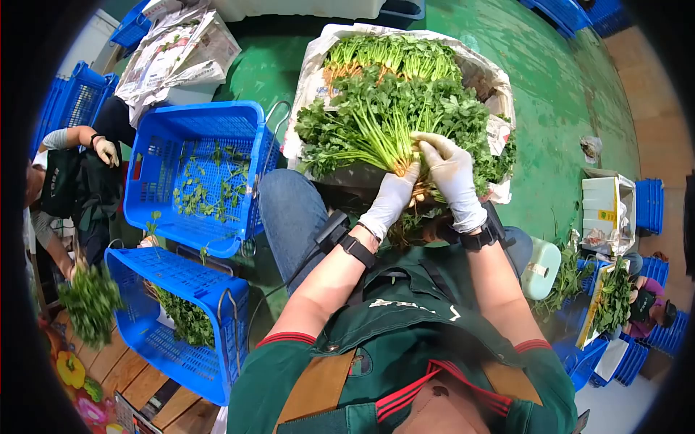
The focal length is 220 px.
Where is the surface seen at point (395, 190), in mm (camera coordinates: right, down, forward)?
(56, -56, 363)

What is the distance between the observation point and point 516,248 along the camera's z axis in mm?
401

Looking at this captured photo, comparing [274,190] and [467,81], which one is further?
[467,81]

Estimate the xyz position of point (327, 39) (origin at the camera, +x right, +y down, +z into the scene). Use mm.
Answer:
(-93, -498, 439)

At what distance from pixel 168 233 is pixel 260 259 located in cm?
39.7

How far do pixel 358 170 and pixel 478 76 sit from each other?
1.678ft

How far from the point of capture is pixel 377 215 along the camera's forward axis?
0.357 meters

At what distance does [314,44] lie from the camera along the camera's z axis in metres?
0.450

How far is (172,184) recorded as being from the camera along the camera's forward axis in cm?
75.0

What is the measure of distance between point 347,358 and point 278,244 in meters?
0.257

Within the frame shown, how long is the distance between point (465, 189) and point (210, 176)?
36.87 inches

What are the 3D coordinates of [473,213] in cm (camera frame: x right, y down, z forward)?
(15.7, -1.6, 28.7)

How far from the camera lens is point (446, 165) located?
28.2 cm

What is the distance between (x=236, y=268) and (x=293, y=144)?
559mm

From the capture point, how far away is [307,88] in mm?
443

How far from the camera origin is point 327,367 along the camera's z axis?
161 mm

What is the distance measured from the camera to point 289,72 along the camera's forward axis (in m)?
0.759

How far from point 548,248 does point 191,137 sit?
1622 mm

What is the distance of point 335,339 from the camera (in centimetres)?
20.4
